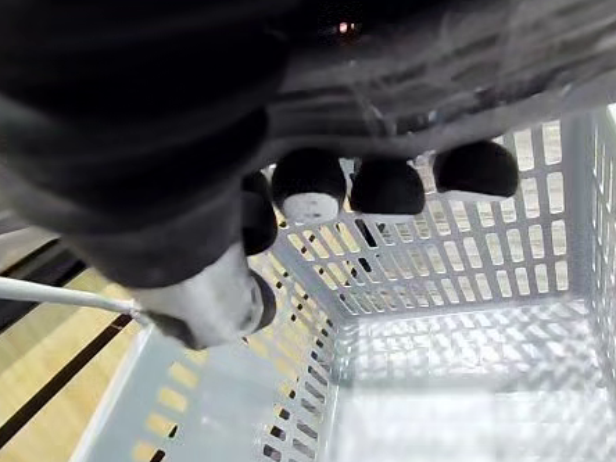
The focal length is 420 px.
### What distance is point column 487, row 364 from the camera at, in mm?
325 mm

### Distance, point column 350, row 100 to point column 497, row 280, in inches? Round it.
12 in

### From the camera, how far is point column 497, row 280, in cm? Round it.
33 cm

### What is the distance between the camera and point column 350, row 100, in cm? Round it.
8 cm

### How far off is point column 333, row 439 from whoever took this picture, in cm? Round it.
34 cm

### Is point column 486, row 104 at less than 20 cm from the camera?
yep

